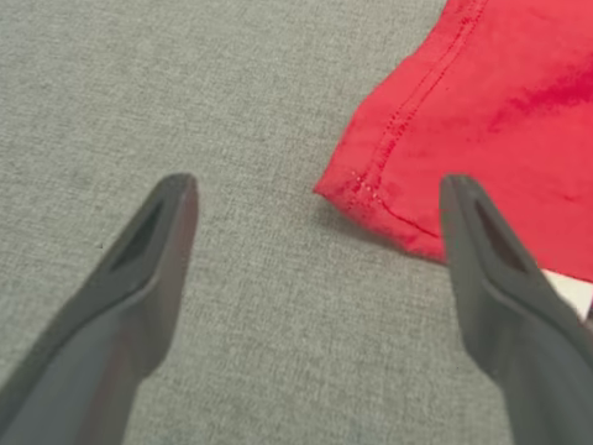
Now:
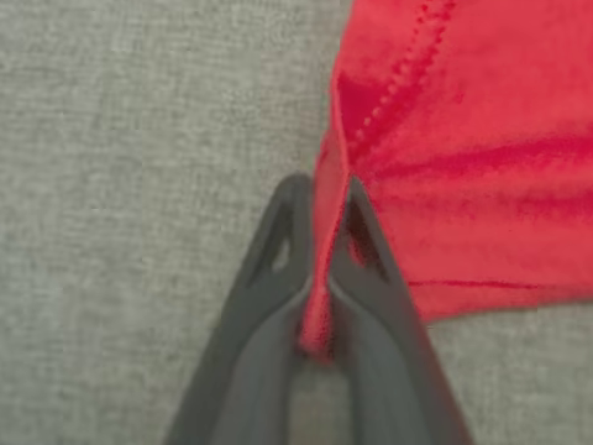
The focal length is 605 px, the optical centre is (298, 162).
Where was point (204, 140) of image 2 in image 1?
[304, 335]
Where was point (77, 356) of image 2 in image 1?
out of view
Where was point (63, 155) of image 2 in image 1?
[214, 331]
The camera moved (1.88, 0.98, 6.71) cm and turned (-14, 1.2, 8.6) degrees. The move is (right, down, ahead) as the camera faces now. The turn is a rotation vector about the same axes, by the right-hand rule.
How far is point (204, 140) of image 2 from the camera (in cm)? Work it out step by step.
Same point in image 1: (304, 335)
Lens distortion: small
Corrected for the turn = (304, 335) rotated by (14, -1.2, -8.6) degrees = (305, 181)
Disparity in x = 305 − 204 = 101 px
Pixels from centre = 305 − 298 = 7 px
Depth = (focal length × move right − pixels from centre × move ahead) / disparity = (605 × 1.88 − 7 × 6.71) / 101 = (1137.4 − 46.97) / 101 = 1090.43 / 101 = 10.8 cm
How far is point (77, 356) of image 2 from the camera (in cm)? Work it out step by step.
Same point in image 1: out of view, so can't triangulate
Estimated depth ≈ 9.3 cm
